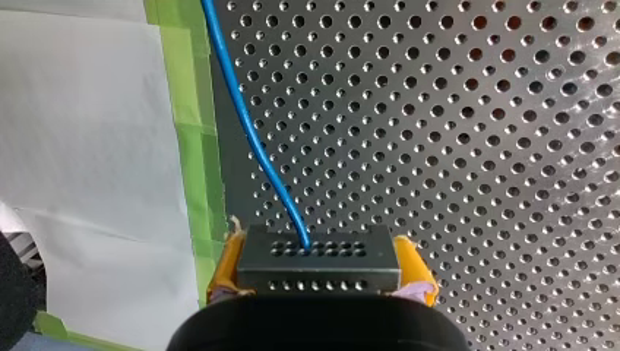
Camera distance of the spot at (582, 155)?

Roughly 30.4 centimeters

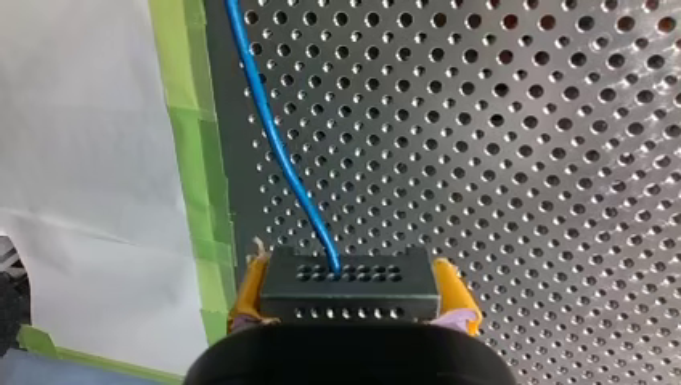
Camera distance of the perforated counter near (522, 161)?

Roughly 32.1 centimeters

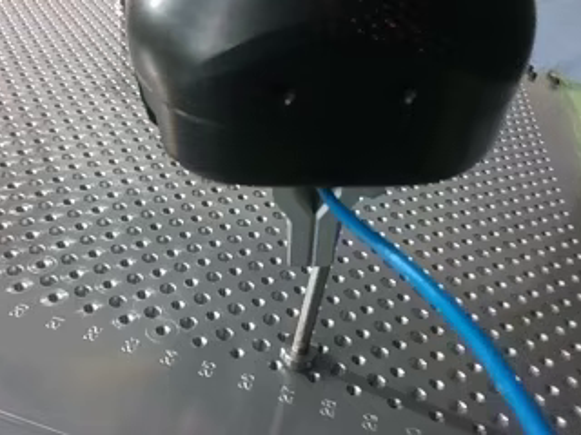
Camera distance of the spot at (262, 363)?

Roughly 27.1 centimeters

